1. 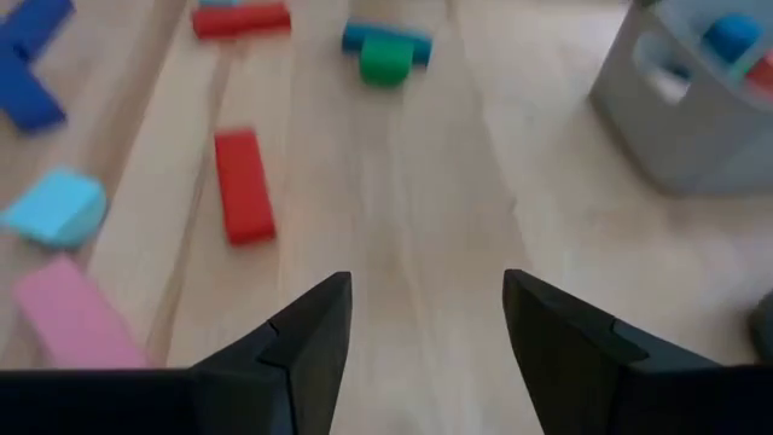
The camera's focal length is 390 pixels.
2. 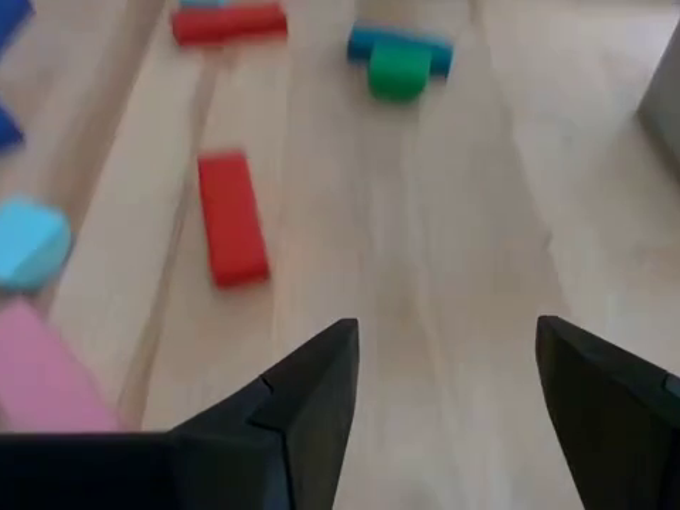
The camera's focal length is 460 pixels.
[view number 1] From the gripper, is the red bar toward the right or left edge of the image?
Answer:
Left.
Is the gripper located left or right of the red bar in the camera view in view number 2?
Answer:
Right.
